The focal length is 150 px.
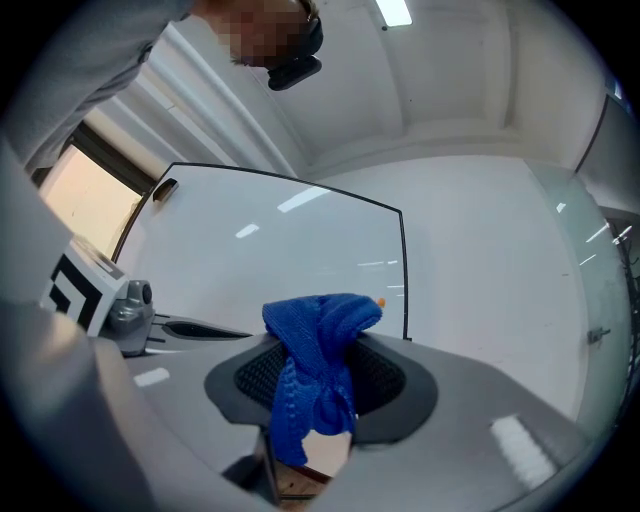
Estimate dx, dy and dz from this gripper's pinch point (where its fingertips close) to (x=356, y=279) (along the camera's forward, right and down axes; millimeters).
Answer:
(410, 133, 32)

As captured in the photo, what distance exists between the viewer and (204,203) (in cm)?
48.9

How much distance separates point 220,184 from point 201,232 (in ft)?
0.750

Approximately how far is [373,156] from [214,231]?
175.2cm

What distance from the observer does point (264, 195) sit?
553 mm

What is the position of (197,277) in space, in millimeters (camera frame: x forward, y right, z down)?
(404, -395, 71)

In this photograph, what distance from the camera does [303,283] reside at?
47.4 centimetres

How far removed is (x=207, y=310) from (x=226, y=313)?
6.4 centimetres

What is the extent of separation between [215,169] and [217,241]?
37.7cm

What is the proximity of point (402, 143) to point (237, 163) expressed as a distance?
5.636 feet

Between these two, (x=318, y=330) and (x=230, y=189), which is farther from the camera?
(x=230, y=189)

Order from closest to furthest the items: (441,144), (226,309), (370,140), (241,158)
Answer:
(226,309), (241,158), (441,144), (370,140)

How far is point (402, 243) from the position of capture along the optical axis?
621 millimetres

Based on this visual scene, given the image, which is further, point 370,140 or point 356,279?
point 370,140

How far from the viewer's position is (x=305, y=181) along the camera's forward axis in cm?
62.0

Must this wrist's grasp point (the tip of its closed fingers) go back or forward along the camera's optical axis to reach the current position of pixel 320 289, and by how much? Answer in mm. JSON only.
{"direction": "forward", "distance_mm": 372}

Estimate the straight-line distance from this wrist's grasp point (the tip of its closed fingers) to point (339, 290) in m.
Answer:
0.395

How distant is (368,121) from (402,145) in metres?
0.533

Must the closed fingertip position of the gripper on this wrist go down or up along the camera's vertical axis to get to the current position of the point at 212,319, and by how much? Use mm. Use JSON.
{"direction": "down", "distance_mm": 140}

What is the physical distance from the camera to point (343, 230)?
574 millimetres

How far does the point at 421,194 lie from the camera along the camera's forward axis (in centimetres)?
92.6

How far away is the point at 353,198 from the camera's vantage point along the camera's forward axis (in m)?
0.646

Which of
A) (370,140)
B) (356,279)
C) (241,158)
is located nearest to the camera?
(356,279)

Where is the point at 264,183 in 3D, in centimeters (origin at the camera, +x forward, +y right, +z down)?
(57.3, -23.3, -29.9)

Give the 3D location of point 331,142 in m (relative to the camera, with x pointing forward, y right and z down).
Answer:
(1.793, 0.150, -1.552)

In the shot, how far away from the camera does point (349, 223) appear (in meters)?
0.592

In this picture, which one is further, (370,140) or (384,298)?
(370,140)
